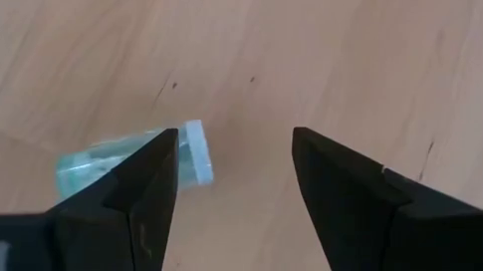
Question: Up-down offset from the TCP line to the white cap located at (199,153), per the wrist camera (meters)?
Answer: down: 0.024

